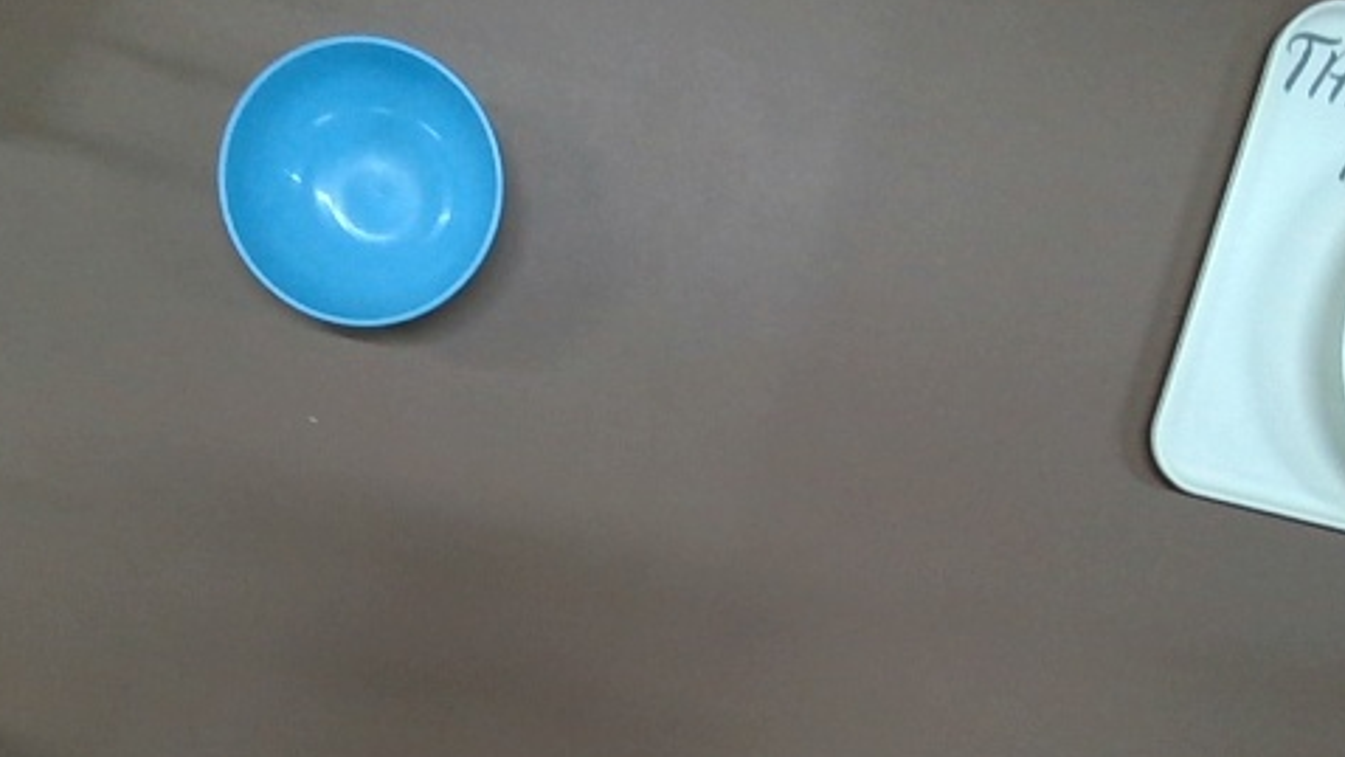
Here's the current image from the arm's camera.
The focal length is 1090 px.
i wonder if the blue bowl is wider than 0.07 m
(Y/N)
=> Y.
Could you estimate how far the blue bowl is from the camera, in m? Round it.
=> Approx. 0.55 m.
